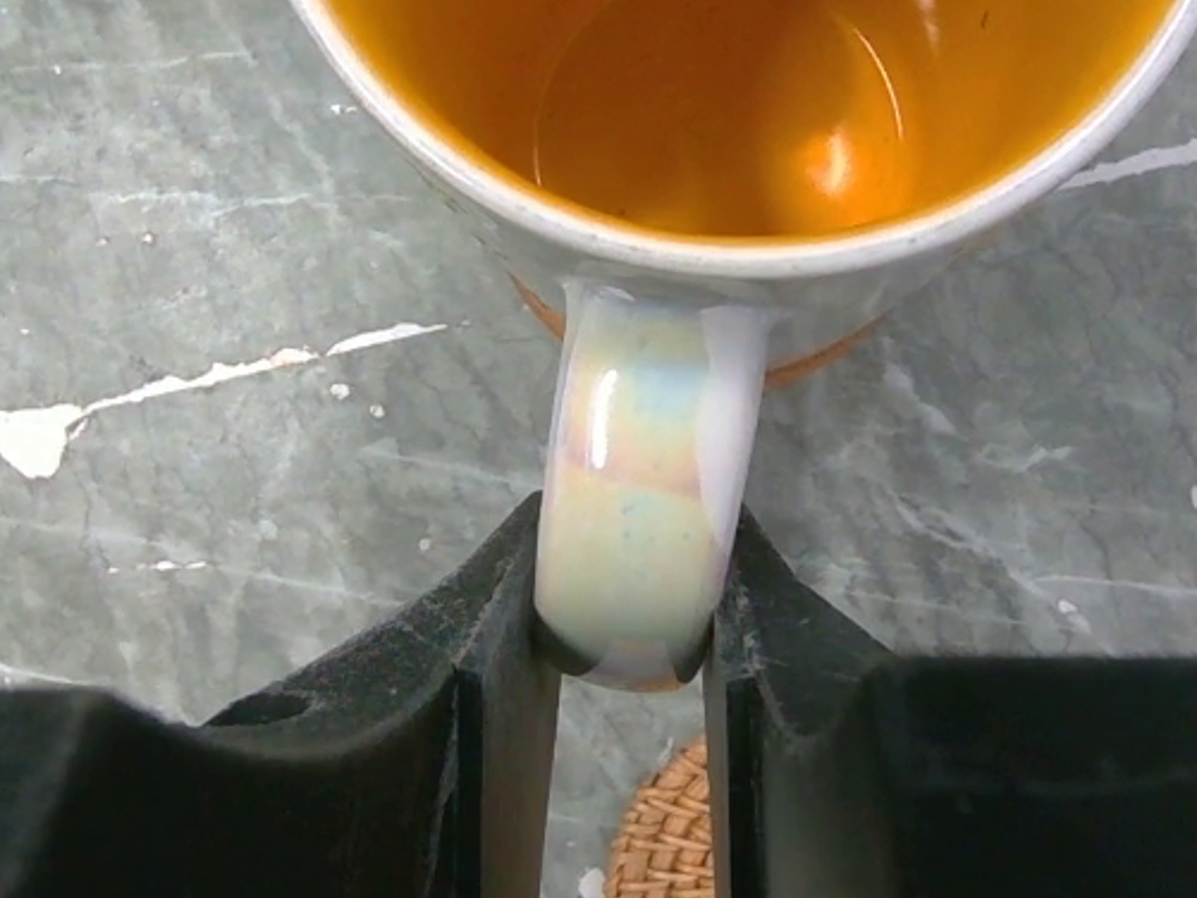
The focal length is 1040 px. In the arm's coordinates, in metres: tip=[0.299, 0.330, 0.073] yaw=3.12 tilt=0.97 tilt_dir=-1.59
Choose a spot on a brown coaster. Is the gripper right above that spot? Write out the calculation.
Brown coaster: pixel (663, 851)
Spot straight below the gripper: (638, 521)
Gap right in the image ~ 0.002 m
Gap up in the image ~ -0.066 m
Image right, in the arm's axes = (cos(yaw), sin(yaw)) = (cos(3.12), sin(3.12)) = (-1.000, 0.022)
Image up, in the arm's axes = (-sin(yaw), cos(yaw)) = (-0.022, -1.000)
Move = gap right * image right + gap up * image up = 0.002 * (-1.000, 0.022) + (-0.066) * (-0.022, -1.000) = (-0.001, 0.066) m
Goal = tip + move = (0.299, 0.330) + (-0.001, 0.066) = (0.298, 0.396) m
Length of the move = sqrt((-0.001)**2 + 0.066**2) = 0.066 m
Lined up (within 0.02 m)? 0.066 >= 0.02, so no
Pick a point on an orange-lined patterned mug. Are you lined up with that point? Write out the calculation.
Orange-lined patterned mug: pixel (732, 51)
Spot straight below the gripper: (638, 521)
Gap right in the image ~ 0.015 m
Gap up in the image ~ 0.083 m
Image right, in the arm's axes = (cos(yaw), sin(yaw)) = (cos(3.12), sin(3.12)) = (-1.000, 0.022)
Image up, in the arm's axes = (-sin(yaw), cos(yaw)) = (-0.022, -1.000)
Move = gap right * image right + gap up * image up = 0.015 * (-1.000, 0.022) + 0.083 * (-0.022, -1.000) = (-0.017, -0.083) m
Goal = tip + move = (0.299, 0.330) + (-0.017, -0.083) = (0.282, 0.247) m
Length of the move = sqrt((-0.017)**2 + (-0.083)**2) = 0.085 m
Lined up (within 0.02 m)? 0.085 >= 0.02, so no
